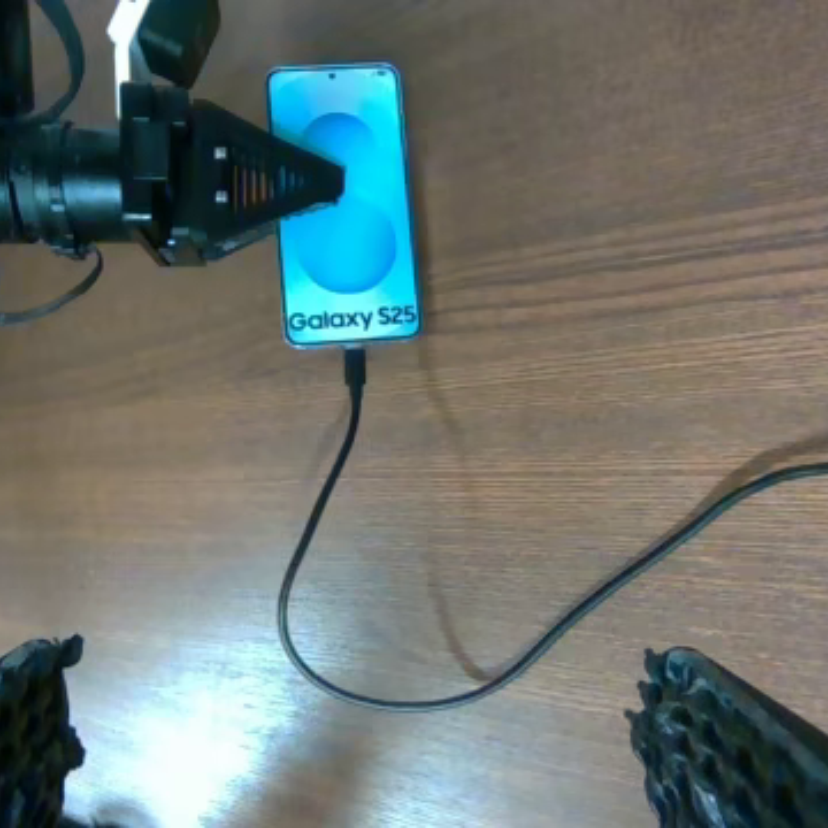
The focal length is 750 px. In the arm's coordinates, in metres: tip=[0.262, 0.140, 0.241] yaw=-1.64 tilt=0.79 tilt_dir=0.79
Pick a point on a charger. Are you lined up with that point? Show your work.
Charger: pixel (355, 376)
Spot straight below the gripper: (734, 529)
Gap right in the image ≈ -0.183 m
Gap up in the image ≈ 0.069 m
Image right, in the arm's axes = (cos(yaw), sin(yaw)) = (cos(-1.64), sin(-1.64)) = (-0.069, -0.998)
Image up, in the arm's axes = (-sin(yaw), cos(yaw)) = (0.998, -0.069)
Move = gap right × image right + gap up × image up = -0.183 × (-0.069, -0.998) + 0.069 × (0.998, -0.069) = (0.081, 0.178) m
Target = tip + move = (0.262, 0.140) + (0.081, 0.178) = (0.343, 0.318) m
Length of the move = √(0.081² + 0.178²) = 0.196 m
Lined up (within 0.02 m)? 0.196 ≥ 0.02, so no
